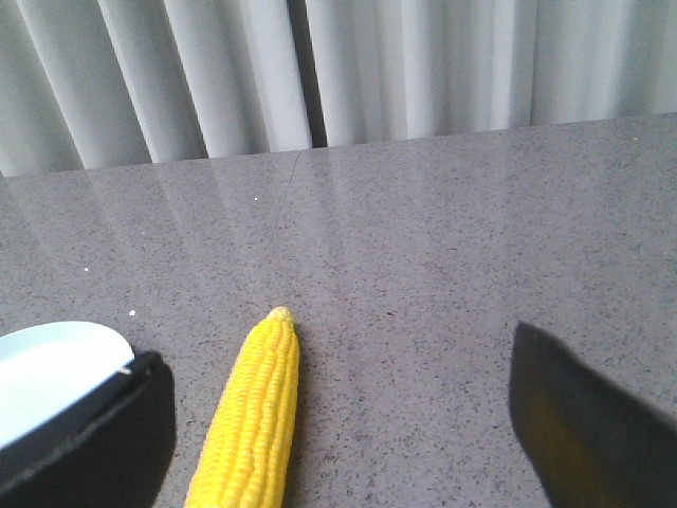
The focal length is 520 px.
Give me the direct distance from the spot at pixel (x=407, y=62) to the corn @ (x=252, y=415). Report lengths in mm. Don't use digits.
five hundred sixteen millimetres
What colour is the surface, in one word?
Grey
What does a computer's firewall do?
Filters network traffic
whats closer to the camera the spot at pixel (x=530, y=193) or the corn @ (x=252, y=415)
the corn @ (x=252, y=415)
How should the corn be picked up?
Grip it gently across its narrow width near the middle so it doesn't roll or get crushed.
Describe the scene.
A yellow ear of corn lies on a grey speckled surface, with part of a plain white plate to its left. Two dark, blurry gripper fingers reach in from the lower corners. Pale vertical folds or panels, with a dark gap between them, stand behind the surface.
How far into the scene is the plate @ (x=48, y=376), counting from the camera? Report lengths in mm. Don't use digits.
four hundred seventeen millimetres
